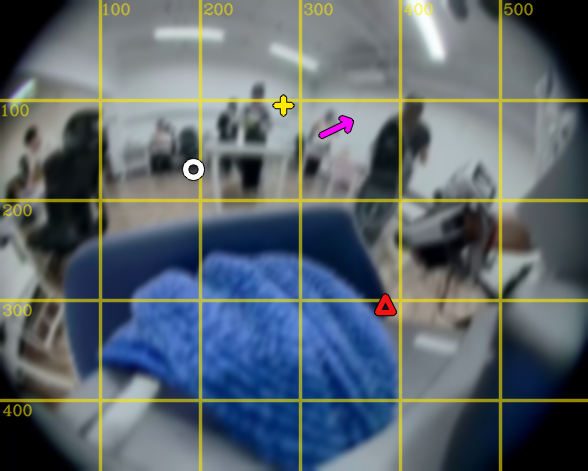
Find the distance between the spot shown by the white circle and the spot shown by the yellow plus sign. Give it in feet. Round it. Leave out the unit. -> 11
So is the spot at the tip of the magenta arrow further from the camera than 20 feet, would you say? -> No.
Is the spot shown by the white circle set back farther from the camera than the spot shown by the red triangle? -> Yes.
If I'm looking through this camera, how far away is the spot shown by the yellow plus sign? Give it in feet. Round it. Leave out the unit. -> 11
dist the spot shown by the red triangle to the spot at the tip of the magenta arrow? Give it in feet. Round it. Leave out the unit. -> 15
